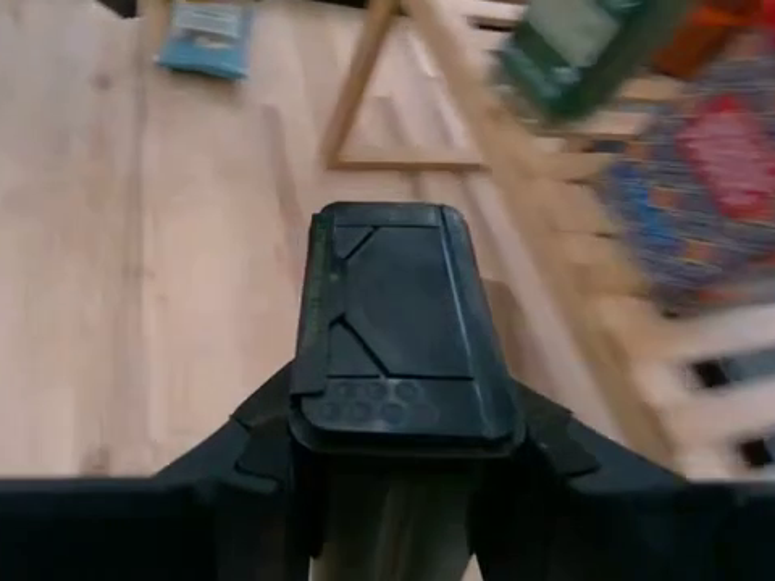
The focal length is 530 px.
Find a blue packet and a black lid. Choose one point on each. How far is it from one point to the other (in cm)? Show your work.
Blue packet: at (210, 29), depth ≈ 43.7 cm
Black lid: at (404, 386), depth ≈ 7.6 cm
Gap across the image ≈ 26.2 cm
Depth gap = 43.7 − 7.6 = 36.1 cm
Total distance = √(gap across the image² + depth gap²) = √(26.2² + 36.1²) = 44.6 cm
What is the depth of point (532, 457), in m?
0.067
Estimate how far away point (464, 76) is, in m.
0.235
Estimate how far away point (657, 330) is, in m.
0.181
